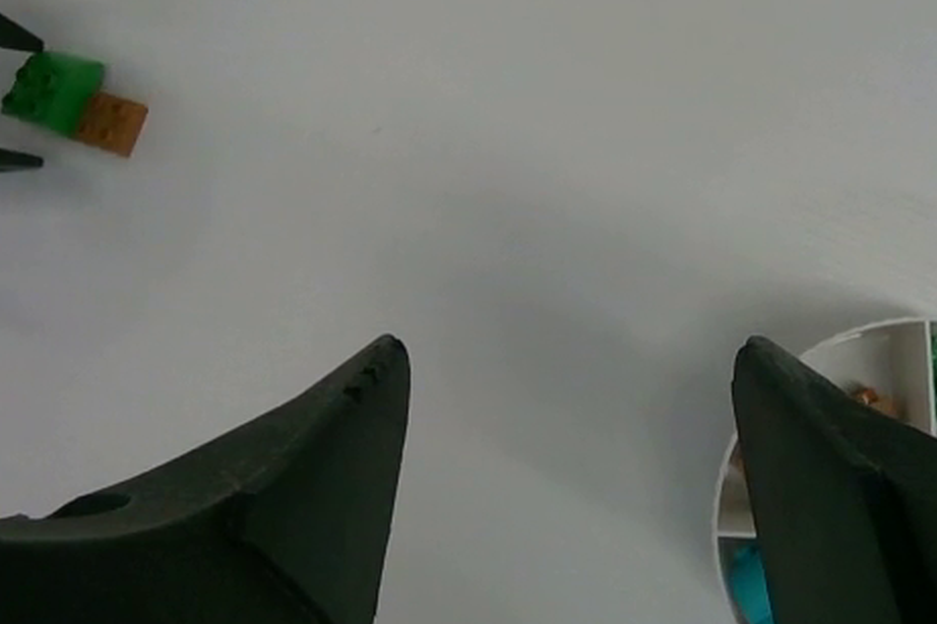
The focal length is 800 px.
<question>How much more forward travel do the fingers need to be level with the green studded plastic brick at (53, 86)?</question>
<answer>0.274 m.</answer>
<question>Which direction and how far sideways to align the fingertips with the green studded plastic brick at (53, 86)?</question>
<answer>0.288 m to the left.</answer>
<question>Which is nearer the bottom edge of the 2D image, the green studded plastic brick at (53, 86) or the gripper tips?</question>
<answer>The gripper tips.</answer>
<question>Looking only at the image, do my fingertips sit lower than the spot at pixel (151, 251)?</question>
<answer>Yes.</answer>
